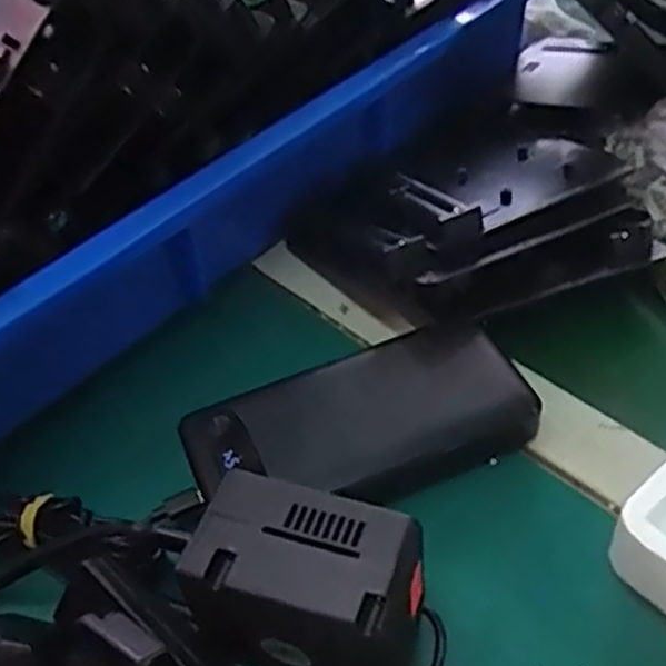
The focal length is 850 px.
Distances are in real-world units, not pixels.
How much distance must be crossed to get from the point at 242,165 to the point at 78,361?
12.6cm

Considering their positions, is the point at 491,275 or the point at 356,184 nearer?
the point at 491,275

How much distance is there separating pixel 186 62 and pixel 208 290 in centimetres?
12.0

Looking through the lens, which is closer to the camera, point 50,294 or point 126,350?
point 50,294

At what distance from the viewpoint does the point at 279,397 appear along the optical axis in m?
0.40

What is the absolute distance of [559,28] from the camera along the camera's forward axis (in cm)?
68.8

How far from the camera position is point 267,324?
465mm

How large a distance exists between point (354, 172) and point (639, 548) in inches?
11.90

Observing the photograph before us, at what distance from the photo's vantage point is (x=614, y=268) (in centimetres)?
43.7

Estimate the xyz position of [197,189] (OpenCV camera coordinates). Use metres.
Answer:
(-0.066, -0.070, 0.418)

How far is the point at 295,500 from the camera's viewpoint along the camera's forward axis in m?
0.30

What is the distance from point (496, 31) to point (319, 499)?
401mm

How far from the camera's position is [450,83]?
556 mm

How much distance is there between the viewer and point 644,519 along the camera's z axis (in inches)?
12.42

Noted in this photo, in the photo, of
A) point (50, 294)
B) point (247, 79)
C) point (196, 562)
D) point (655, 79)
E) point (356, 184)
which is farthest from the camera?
point (655, 79)

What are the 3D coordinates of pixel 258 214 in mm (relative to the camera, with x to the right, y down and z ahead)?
(-41, -65, 468)

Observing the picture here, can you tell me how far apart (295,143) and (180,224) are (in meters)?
0.08

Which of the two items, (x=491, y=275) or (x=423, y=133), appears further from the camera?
(x=423, y=133)

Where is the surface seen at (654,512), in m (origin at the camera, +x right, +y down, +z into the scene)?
(0.123, 0.069, 0.318)

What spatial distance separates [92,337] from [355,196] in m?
0.21

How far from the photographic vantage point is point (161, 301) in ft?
1.43

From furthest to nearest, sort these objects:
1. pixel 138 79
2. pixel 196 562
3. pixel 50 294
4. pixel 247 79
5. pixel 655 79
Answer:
pixel 655 79 → pixel 247 79 → pixel 138 79 → pixel 50 294 → pixel 196 562

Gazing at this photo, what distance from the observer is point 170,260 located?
0.41m
